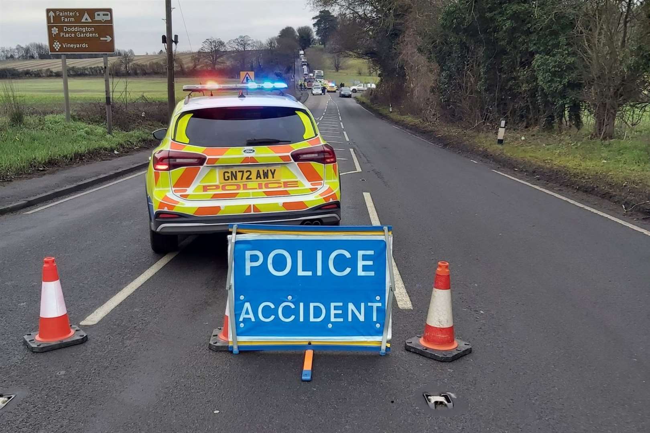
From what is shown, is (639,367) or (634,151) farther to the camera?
(634,151)

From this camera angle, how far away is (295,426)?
3162 millimetres

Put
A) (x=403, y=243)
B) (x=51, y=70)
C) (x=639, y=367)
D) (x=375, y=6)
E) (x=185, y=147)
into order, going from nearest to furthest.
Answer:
(x=639, y=367), (x=185, y=147), (x=403, y=243), (x=375, y=6), (x=51, y=70)

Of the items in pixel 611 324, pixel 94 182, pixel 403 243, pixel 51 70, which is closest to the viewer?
pixel 611 324

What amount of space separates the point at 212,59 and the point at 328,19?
102 ft

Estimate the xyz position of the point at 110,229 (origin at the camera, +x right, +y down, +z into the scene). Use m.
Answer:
(-3.03, 0.18, 7.93)

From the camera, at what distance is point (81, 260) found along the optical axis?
639 centimetres

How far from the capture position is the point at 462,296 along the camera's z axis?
17.0ft

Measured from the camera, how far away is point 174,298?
16.8 ft

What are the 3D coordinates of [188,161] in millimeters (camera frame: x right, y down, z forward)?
(-1343, -538, 5512)

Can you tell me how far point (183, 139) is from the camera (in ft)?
18.6

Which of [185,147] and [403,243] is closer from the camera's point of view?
[185,147]

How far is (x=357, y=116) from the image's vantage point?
139 ft

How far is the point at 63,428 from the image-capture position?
3.13m

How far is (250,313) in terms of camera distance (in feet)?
13.1

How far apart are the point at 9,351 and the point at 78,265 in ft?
7.18

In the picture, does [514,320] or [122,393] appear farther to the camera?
[514,320]

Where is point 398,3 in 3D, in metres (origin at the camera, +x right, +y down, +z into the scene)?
(4.57, -13.30, 35.03)

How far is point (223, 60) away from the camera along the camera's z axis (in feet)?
165

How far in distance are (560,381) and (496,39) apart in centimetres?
2001

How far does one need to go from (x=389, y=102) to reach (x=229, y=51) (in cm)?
1640

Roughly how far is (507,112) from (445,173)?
10.3 metres

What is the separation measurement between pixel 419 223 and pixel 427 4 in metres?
22.6
